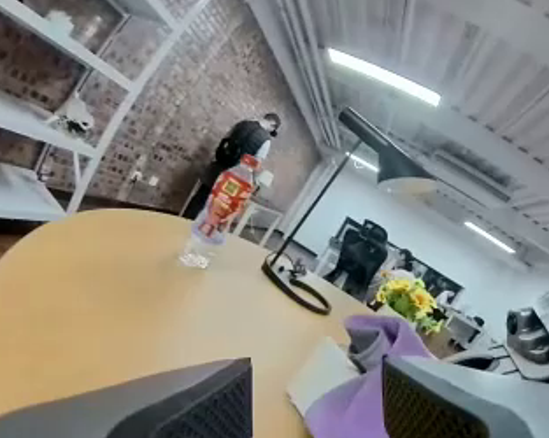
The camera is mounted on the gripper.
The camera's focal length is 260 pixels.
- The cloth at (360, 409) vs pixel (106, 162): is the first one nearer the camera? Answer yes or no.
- Yes
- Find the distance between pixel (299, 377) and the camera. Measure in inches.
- 10.7 in
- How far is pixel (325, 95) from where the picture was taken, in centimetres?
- 384.1 cm
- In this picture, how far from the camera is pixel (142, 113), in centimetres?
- 224.4 cm
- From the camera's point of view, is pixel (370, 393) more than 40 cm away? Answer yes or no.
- No
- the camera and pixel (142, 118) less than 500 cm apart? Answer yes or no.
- Yes
